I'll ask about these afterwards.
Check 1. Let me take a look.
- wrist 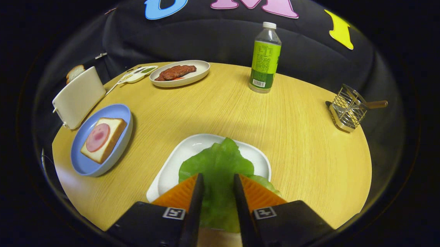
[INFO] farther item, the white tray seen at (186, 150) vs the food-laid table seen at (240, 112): the food-laid table
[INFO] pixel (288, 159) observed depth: 17.0 cm
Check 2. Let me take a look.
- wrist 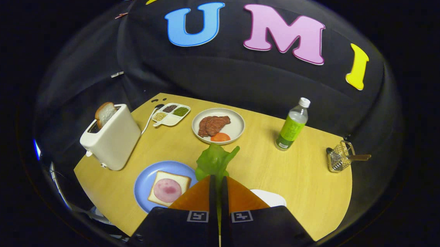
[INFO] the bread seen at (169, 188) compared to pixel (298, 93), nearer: the bread seen at (169, 188)
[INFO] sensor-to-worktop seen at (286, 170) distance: 33.7 cm
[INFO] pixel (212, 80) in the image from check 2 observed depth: 62.9 cm
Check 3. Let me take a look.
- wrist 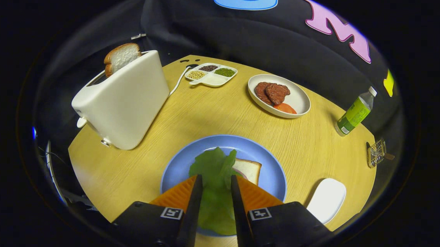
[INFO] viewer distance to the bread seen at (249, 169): 19.1 cm
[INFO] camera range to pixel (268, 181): 18.6 cm
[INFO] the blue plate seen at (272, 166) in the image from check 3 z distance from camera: 19.7 cm
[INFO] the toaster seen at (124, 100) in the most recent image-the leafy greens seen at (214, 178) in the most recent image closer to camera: the leafy greens
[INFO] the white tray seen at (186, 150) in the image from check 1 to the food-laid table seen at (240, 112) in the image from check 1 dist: 13.7 cm
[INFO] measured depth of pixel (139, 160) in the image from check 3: 21.2 cm
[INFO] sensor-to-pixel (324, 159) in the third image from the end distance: 16.2 cm
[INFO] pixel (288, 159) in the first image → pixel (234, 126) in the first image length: 11.3 cm
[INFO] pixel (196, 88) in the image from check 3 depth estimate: 38.4 cm
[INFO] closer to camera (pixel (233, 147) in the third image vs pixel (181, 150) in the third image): pixel (181, 150) in the third image
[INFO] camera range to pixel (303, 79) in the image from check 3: 45.4 cm
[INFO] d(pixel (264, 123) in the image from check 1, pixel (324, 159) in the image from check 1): 14.5 cm
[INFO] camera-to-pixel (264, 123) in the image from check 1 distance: 22.7 cm
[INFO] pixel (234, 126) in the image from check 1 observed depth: 22.3 cm
